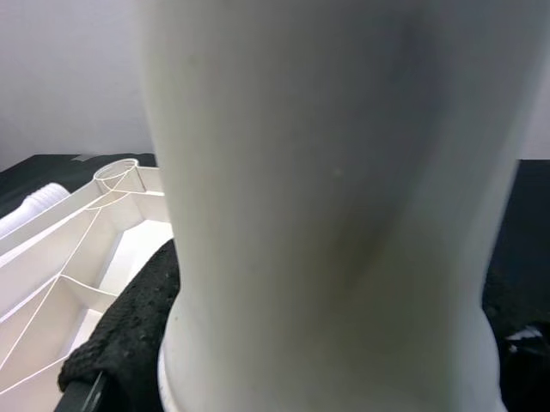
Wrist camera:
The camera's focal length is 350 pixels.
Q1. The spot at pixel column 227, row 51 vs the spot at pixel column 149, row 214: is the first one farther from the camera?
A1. No

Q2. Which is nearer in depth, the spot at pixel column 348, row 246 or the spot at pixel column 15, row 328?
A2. The spot at pixel column 348, row 246

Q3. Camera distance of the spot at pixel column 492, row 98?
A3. 6.2cm

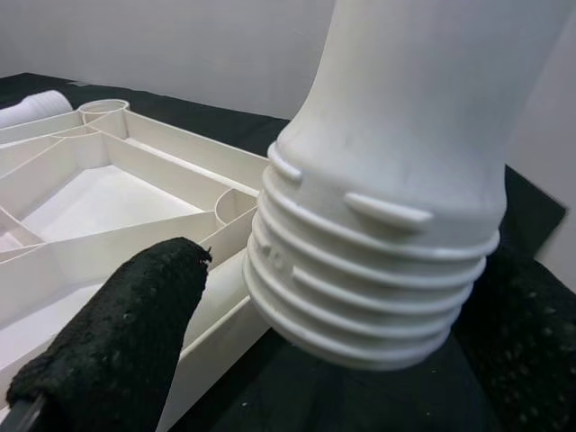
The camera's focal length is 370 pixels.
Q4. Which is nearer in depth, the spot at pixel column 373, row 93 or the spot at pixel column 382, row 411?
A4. The spot at pixel column 373, row 93

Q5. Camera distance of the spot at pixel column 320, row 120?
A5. 6.6cm

